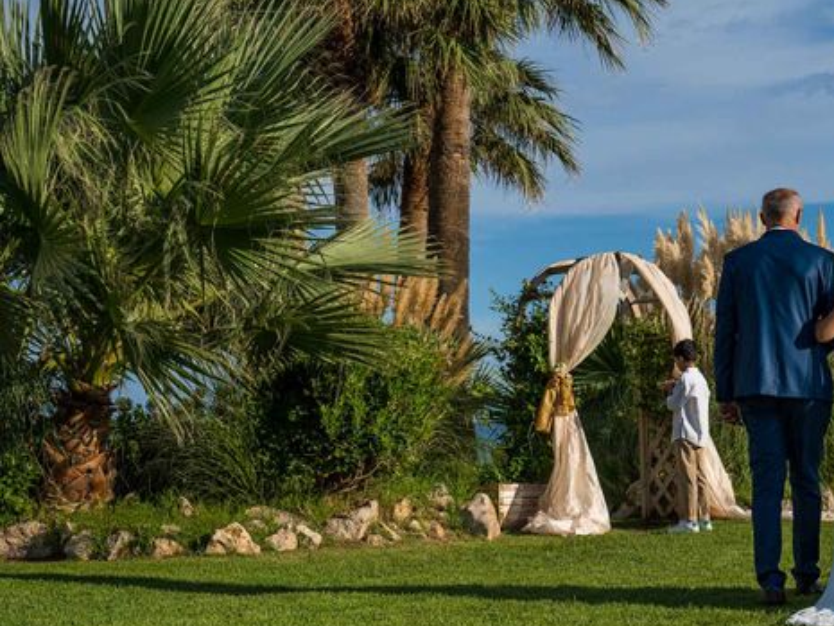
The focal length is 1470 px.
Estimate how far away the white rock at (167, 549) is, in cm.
1148.4
